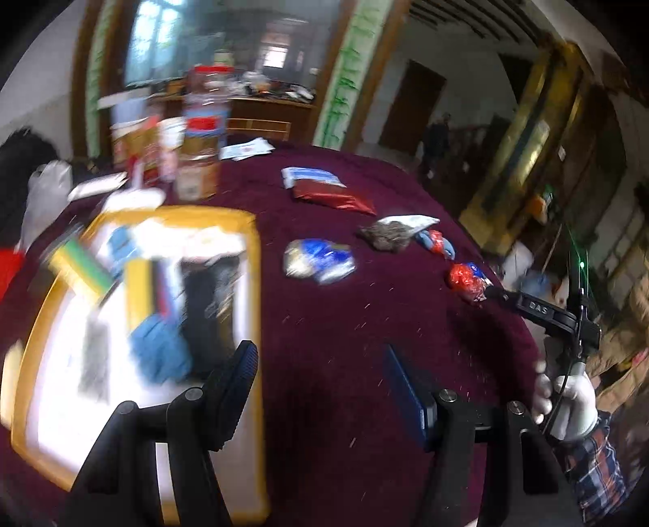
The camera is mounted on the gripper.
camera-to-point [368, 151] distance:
380 cm
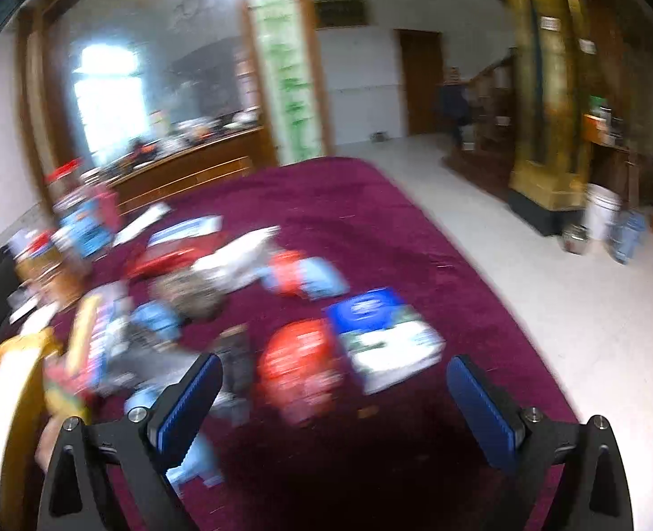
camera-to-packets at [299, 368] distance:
16 cm
